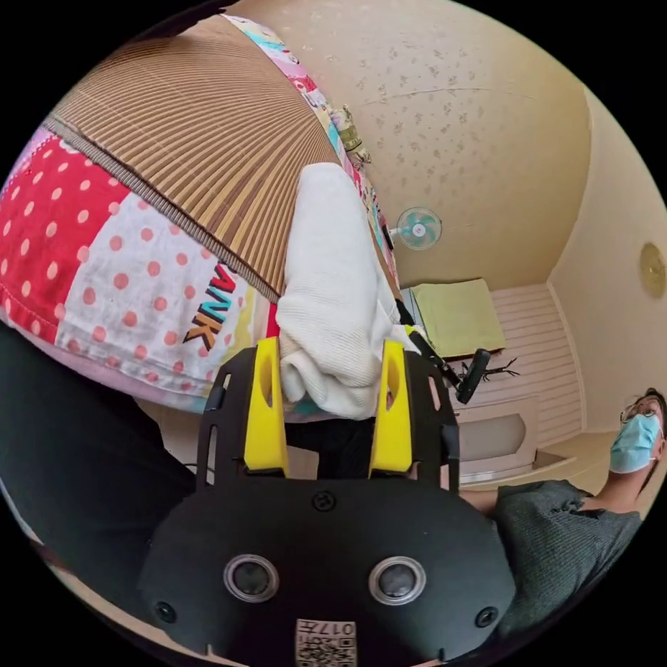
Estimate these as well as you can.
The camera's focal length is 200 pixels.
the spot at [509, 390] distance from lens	6.6 ft
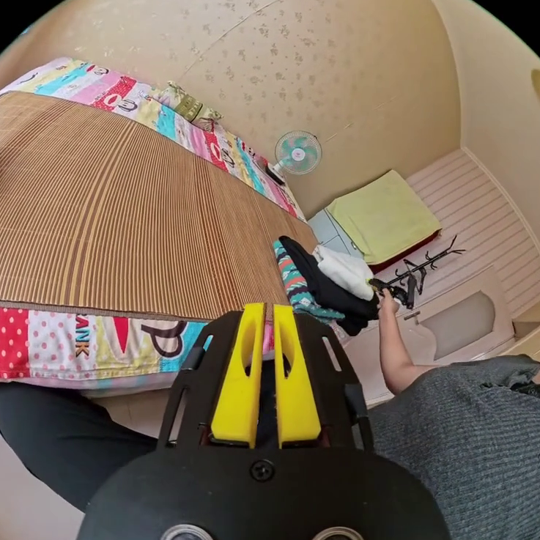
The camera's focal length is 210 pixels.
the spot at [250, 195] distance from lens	3.8 ft
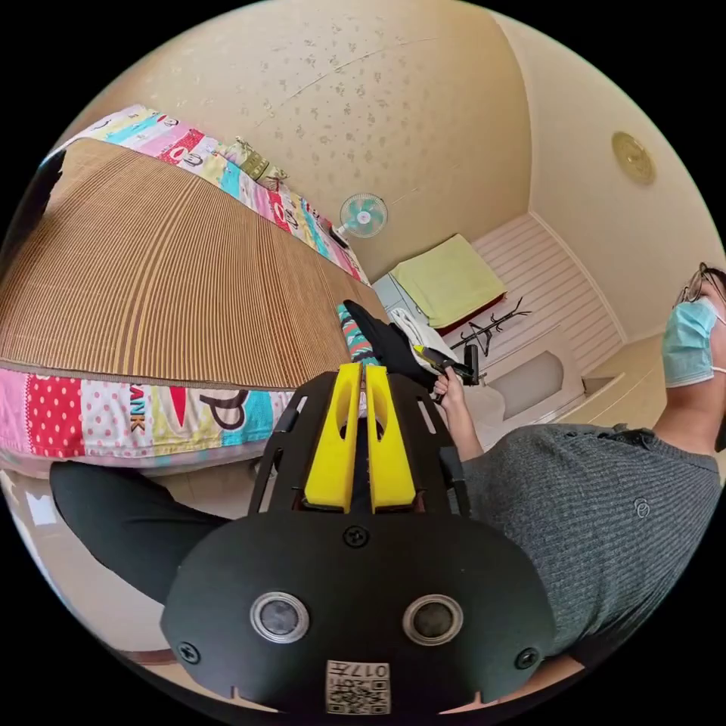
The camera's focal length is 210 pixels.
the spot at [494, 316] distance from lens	7.8 ft
